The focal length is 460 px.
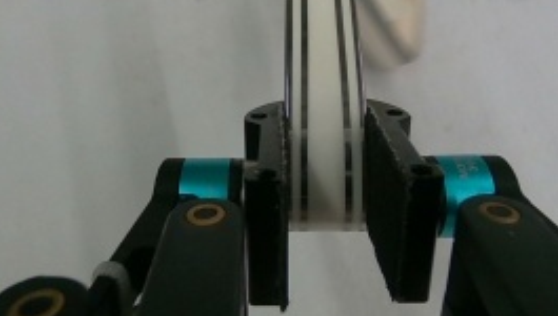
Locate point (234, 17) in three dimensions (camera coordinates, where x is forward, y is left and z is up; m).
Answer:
(0.198, 0.020, 0.062)

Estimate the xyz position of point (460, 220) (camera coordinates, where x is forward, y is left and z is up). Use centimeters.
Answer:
(7.1, -2.8, -0.9)

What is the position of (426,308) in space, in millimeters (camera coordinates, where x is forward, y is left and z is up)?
(168, -53, -54)

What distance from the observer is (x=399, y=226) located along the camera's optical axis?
0.079m

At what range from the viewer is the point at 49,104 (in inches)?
7.68

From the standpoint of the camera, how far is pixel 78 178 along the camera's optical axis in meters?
0.186

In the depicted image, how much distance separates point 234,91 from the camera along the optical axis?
0.190m

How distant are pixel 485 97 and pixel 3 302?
0.179 metres

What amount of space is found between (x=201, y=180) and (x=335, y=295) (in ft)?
0.343

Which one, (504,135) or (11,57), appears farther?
(11,57)

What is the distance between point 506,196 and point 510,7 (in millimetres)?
147

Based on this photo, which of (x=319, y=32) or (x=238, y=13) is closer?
(x=319, y=32)

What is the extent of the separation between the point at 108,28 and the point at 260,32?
0.226 feet

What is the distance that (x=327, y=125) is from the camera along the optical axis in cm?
10.0

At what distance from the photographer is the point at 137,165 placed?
186 millimetres

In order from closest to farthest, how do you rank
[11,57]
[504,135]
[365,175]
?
[365,175], [504,135], [11,57]

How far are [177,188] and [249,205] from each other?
0.015 metres

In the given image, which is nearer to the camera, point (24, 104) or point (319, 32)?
point (319, 32)

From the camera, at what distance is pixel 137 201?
7.18 inches

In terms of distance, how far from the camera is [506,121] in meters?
0.182

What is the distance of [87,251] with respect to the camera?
18.0 centimetres

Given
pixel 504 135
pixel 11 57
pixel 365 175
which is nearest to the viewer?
pixel 365 175
